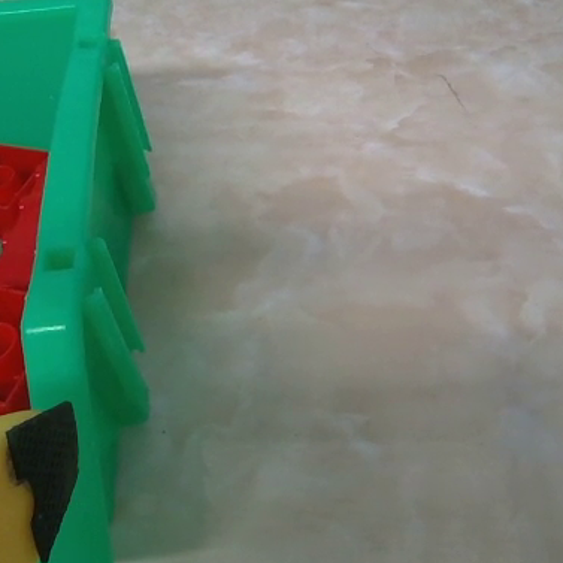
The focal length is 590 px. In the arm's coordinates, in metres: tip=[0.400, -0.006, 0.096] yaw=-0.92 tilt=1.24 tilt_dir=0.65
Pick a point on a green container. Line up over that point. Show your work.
Green container: at (29, 73)
Where the gripper would land: below the picture
Gap right in the picture ≈ -0.116 m
Gap up in the picture ≈ 0.143 m
Picture right, in the arm's axes = (cos(yaw), sin(yaw)) = (cos(-0.92), sin(-0.92)) = (0.606, -0.796)
Picture up, in the arm's axes = (-sin(yaw), cos(yaw)) = (0.796, 0.606)
Move = gap right · picture right + gap up · picture up = -0.116 · (0.606, -0.796) + 0.143 · (0.796, 0.606) = (0.044, 0.179) m
Goal = tip + move = (0.400, -0.006) + (0.044, 0.179) = (0.444, 0.173) m
Distance to move = √(0.044² + 0.179²) = 0.184 m
Lined up to begin with (within 0.02 m)? 0.184 ≥ 0.02, so no
